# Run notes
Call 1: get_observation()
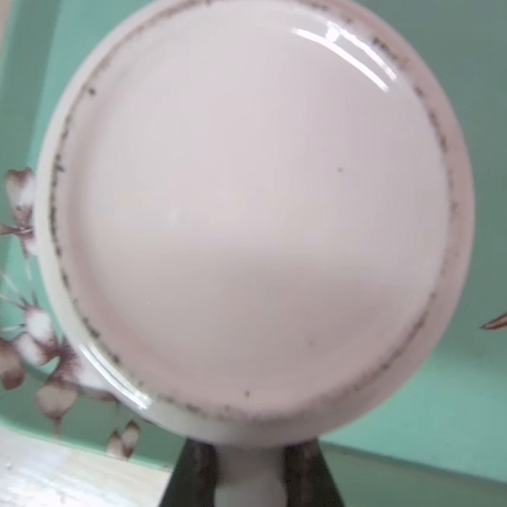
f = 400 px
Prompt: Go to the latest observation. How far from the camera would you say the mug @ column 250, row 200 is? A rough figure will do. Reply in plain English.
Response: I'd estimate 74 millimeters.

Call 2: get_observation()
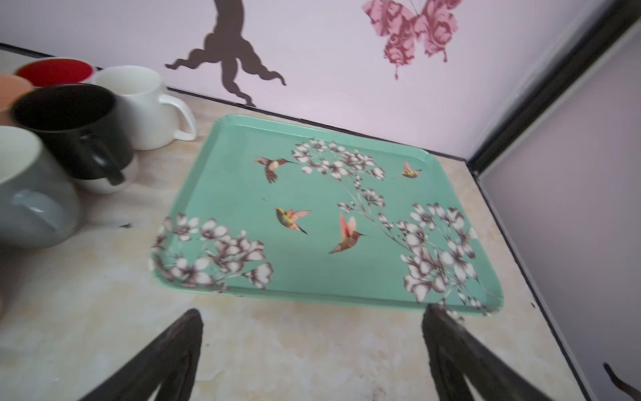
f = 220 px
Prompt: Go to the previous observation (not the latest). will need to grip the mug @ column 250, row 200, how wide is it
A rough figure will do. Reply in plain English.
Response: Looks like 77 millimeters.

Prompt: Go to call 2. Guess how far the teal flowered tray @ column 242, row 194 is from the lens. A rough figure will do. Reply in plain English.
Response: It's roughly 336 millimeters from the lens.

